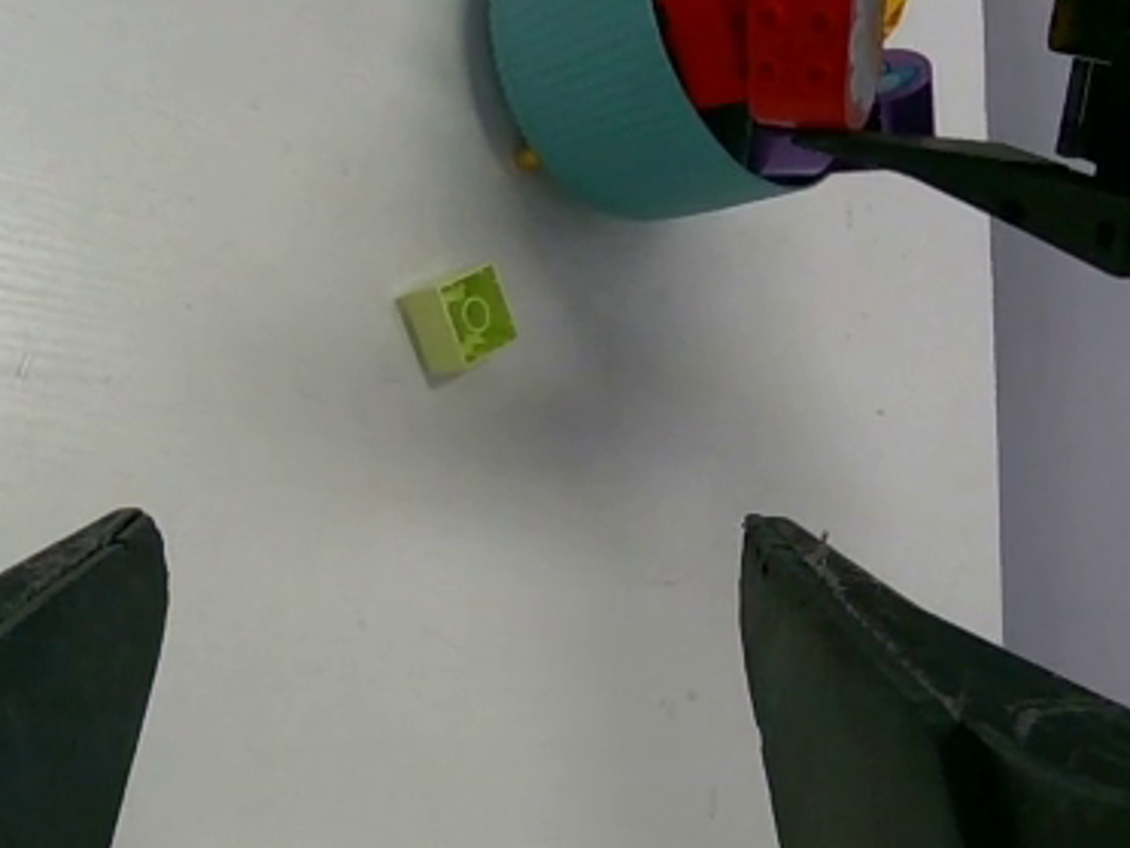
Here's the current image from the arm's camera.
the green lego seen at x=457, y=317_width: 3.8 cm.
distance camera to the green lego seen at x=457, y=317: 43.1 cm.
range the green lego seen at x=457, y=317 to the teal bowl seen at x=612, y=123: 9.1 cm.
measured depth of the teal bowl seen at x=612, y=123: 43.4 cm.
